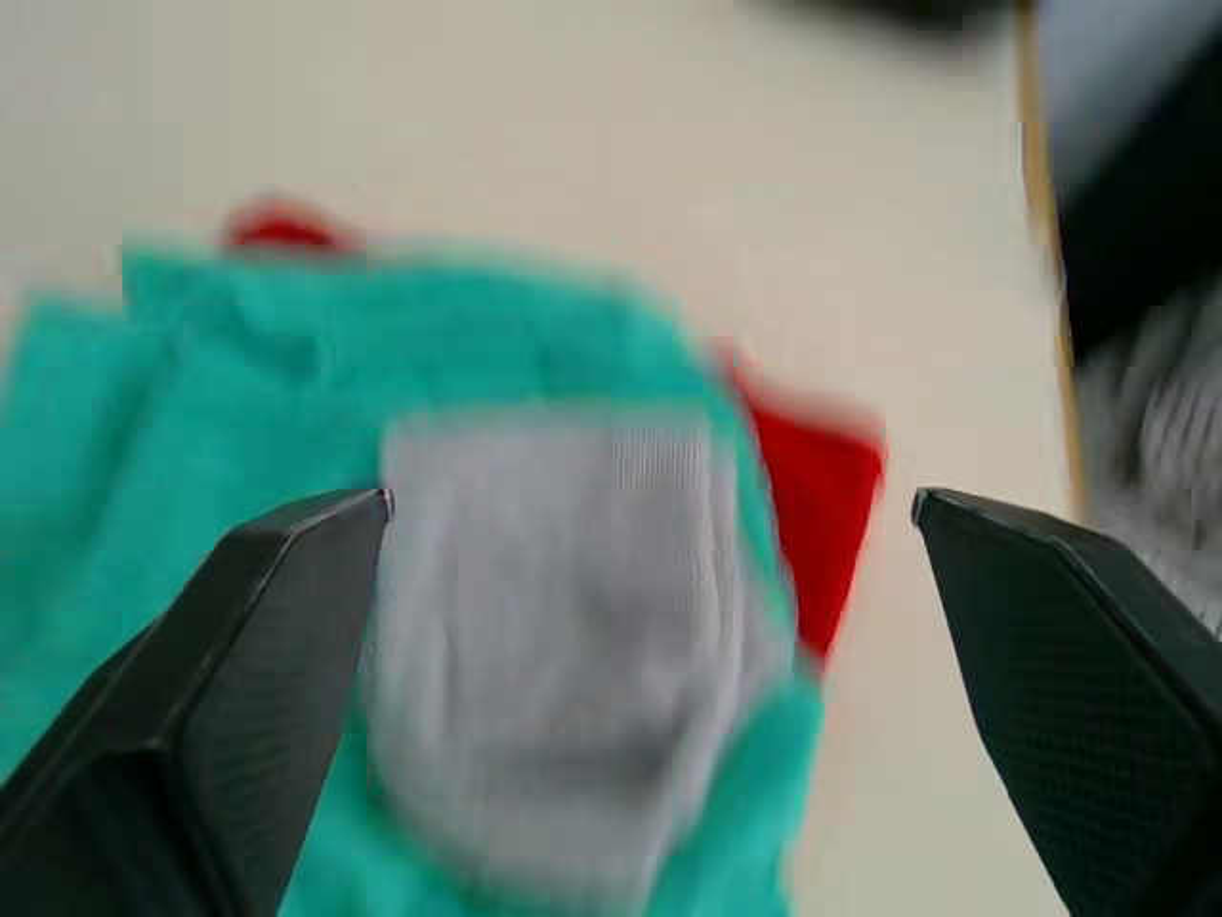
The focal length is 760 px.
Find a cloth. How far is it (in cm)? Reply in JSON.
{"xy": [575, 644], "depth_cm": 19.4}
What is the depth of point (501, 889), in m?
0.168
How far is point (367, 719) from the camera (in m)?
0.183
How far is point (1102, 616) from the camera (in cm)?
6.6
